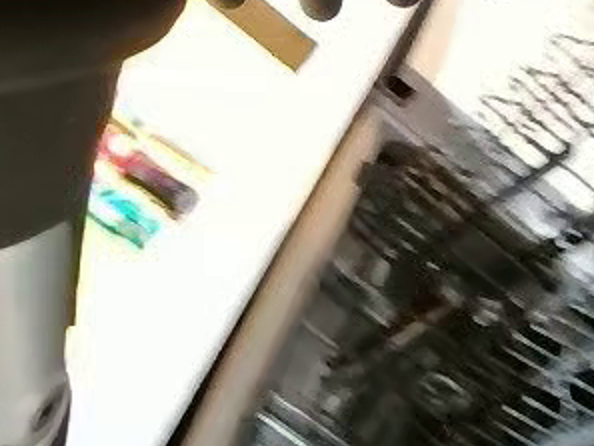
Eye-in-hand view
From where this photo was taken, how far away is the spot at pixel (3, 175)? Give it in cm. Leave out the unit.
5.9
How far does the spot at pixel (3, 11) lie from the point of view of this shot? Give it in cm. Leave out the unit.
5.1
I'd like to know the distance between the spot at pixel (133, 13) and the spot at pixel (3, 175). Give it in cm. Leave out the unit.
1.9
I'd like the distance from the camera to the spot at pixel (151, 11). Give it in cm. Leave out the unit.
6.1
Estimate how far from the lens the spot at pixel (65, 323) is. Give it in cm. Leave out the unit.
7.7
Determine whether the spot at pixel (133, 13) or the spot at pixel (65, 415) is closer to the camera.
spot at pixel (133, 13)
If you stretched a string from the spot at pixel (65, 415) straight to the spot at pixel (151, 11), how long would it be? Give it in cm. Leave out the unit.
5.3
